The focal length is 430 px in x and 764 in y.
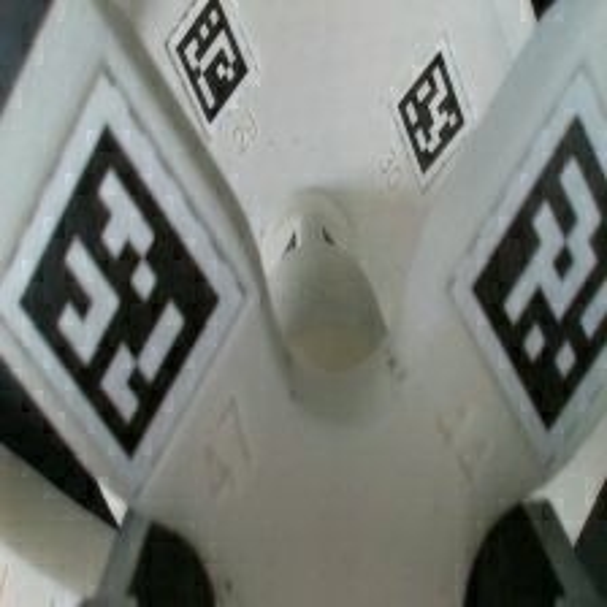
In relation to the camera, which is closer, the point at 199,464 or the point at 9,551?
the point at 199,464

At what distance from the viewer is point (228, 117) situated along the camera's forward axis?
0.570 ft

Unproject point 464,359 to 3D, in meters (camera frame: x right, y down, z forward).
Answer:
(0.023, 0.005, 0.064)

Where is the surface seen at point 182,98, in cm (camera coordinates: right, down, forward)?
(-5.0, -4.5, 17.2)

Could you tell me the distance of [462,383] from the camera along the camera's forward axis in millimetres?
65

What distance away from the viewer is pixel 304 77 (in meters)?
0.172

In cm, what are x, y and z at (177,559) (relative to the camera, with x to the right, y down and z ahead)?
(-2.1, 2.3, 6.8)

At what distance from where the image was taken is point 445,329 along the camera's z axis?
0.206ft

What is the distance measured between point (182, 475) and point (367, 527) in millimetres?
30

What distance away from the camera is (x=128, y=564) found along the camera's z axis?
6.6 centimetres

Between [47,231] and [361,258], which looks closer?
[47,231]

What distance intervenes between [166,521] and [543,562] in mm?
60

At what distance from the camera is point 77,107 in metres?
0.052

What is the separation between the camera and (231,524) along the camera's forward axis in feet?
0.227

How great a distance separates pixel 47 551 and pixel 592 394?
201 mm

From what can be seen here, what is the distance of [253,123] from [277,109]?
0.034ft

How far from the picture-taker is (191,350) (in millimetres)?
61

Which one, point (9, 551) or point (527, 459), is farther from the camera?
point (9, 551)

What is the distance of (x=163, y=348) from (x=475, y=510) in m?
0.052

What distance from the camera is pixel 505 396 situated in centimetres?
6.6
